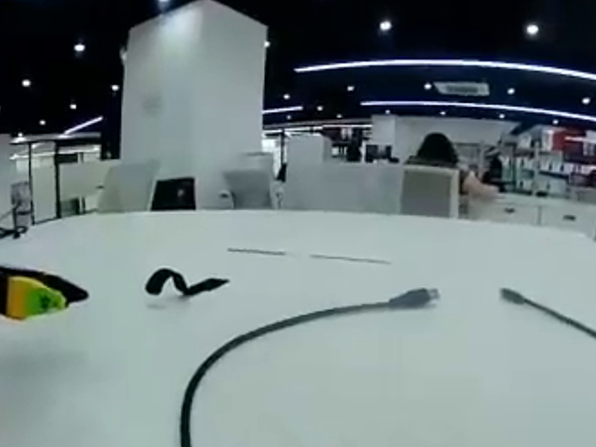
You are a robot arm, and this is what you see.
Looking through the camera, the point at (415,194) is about 185cm away.
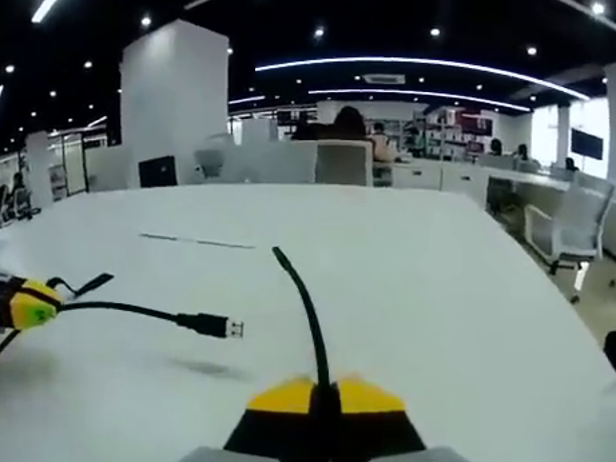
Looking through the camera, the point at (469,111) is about 485cm away.
